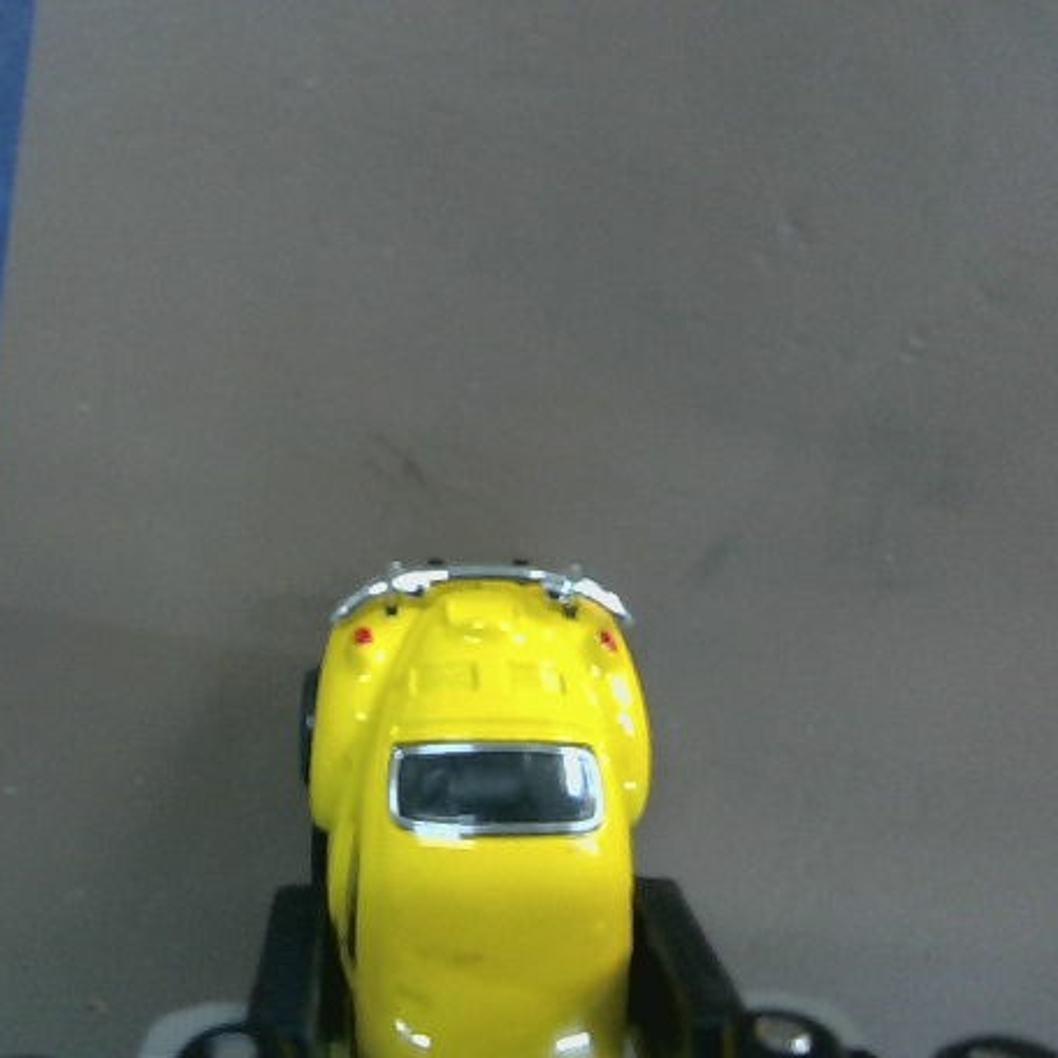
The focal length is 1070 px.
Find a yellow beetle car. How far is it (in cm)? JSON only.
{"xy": [474, 718], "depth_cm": 13.5}
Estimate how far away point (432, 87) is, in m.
0.150
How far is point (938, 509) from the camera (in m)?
0.166
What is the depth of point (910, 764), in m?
0.174
